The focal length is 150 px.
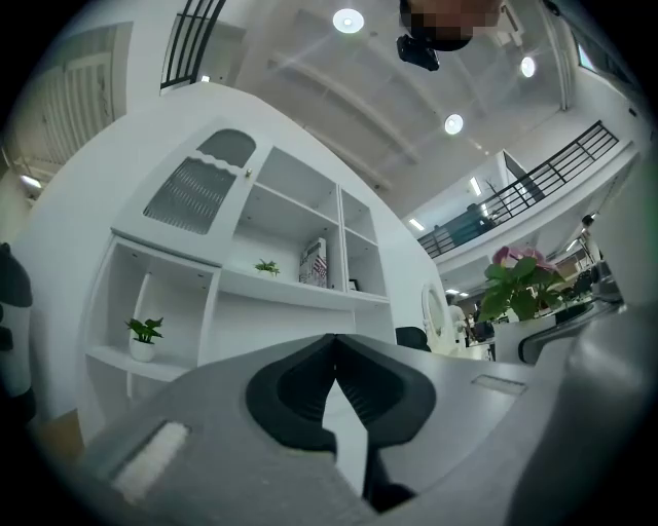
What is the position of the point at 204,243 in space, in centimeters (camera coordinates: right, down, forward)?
(-29.1, -3.5, 29.3)

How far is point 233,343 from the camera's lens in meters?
0.454

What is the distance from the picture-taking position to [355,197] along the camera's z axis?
91.5cm

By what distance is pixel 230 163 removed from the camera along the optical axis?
0.416 meters

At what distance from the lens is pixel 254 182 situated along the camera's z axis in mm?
466

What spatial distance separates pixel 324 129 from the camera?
12.431ft

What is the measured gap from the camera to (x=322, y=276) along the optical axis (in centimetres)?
59.5

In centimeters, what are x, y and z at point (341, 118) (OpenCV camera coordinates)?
(26.9, -404.0, 354.6)

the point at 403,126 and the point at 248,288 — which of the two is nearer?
the point at 248,288

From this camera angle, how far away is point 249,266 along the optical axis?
59.2cm

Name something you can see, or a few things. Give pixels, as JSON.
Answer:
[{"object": "flowers", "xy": [518, 276]}]

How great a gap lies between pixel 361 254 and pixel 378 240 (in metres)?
0.575

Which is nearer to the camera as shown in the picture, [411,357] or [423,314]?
[411,357]

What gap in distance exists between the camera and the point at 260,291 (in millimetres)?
472

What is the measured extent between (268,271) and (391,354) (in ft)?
1.548

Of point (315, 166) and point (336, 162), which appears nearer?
point (315, 166)

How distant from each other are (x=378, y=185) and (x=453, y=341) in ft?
17.506

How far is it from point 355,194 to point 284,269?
1.204 m
